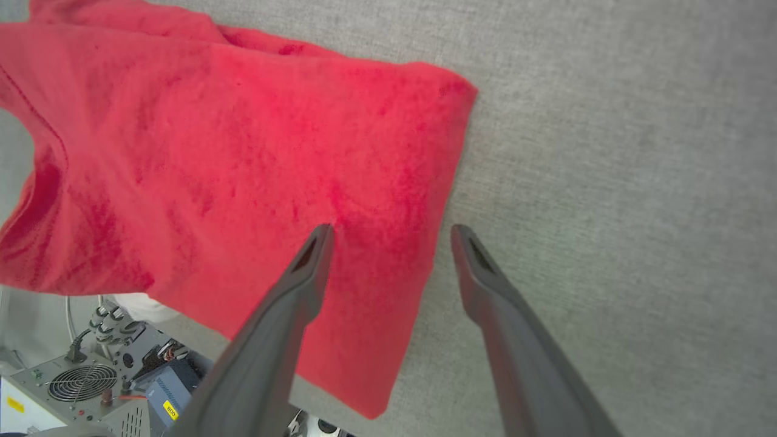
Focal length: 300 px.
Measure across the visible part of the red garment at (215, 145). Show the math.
True size: about 15.1 cm
Opposite edges: (175, 308), (245, 29)
Size in the image = sqrt((245 - 175)^2 + (308 - 29)^2) = 288 px
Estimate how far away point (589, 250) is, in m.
0.121
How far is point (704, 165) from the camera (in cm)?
11.0
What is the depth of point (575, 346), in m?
0.126
